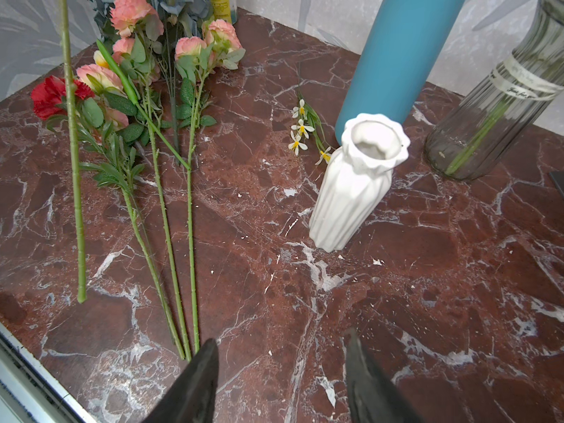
[request] How far is the small white vase near (357, 178) displaced sideways from the gripper fingers?
[reply] Right: 2.4 in
[request] how far the blue vase near (412, 27) from gripper fingers
[reply] 11.8 in
